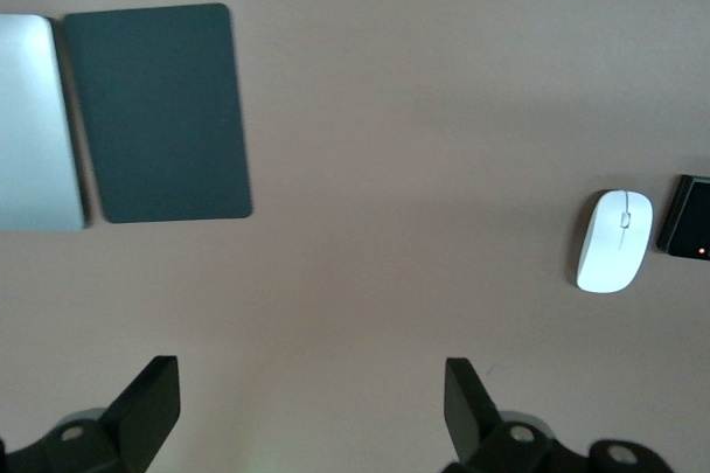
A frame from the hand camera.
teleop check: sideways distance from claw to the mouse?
Right: 0.287 m
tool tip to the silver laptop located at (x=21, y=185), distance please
0.446 m
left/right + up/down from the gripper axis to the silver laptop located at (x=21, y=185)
Left: 0.319 m / up: 0.062 m
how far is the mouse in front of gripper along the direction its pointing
0.290 m
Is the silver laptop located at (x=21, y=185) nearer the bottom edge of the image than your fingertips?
No
